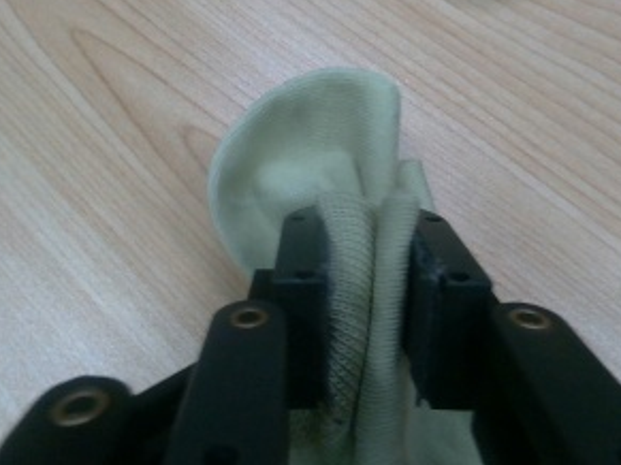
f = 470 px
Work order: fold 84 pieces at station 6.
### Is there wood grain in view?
Yes, on the surface.

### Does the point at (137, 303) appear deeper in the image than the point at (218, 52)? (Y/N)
N

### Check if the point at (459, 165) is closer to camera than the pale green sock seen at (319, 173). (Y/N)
N

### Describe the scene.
A black two-fingered gripper pinches a soft, pale green piece of fabric that looks like a sock. Beneath it is a light brown surface with a wood grain pattern. The fabric is bunched between the fingers, with a rounded flap spreading out beyond them.

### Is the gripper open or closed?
Closed on the fabric.

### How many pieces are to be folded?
84 pieces.

